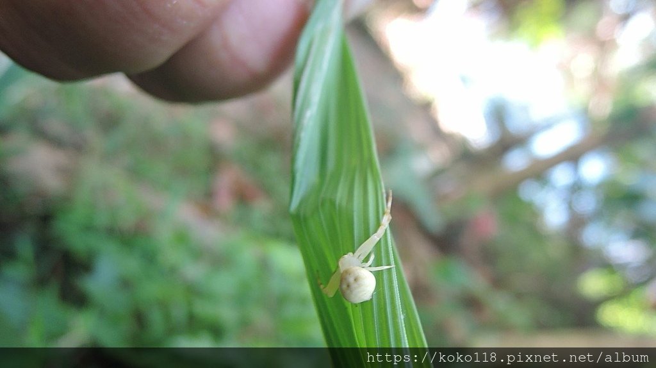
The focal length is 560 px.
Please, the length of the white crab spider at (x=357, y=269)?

1.1 cm

